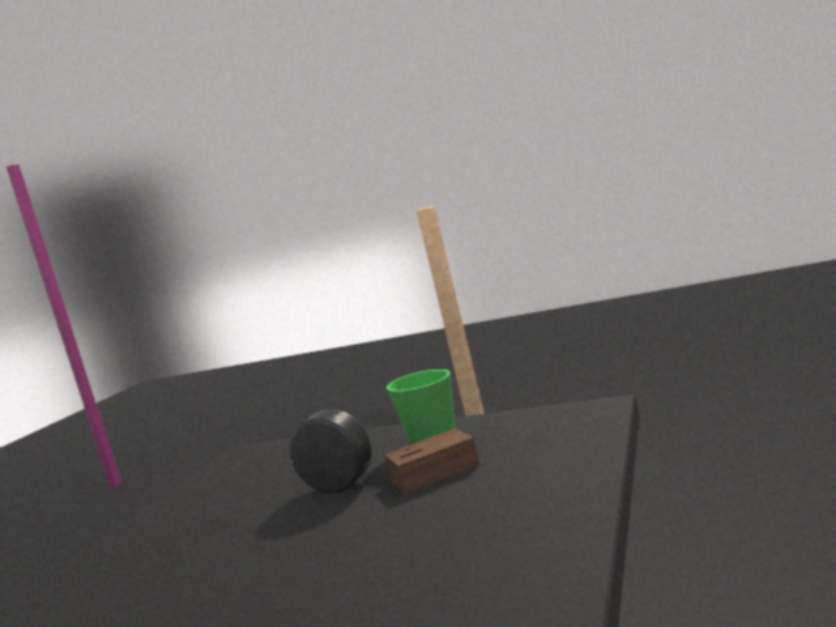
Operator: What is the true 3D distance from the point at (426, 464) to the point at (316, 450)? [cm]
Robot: 12.0
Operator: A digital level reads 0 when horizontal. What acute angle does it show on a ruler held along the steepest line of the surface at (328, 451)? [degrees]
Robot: 90
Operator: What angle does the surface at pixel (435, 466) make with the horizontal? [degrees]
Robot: 90
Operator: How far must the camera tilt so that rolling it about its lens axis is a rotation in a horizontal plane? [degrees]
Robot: 81
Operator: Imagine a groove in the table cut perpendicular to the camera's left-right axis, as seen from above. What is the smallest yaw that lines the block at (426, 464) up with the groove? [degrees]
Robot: 71
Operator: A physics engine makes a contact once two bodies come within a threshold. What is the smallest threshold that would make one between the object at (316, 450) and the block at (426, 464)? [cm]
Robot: 1.8
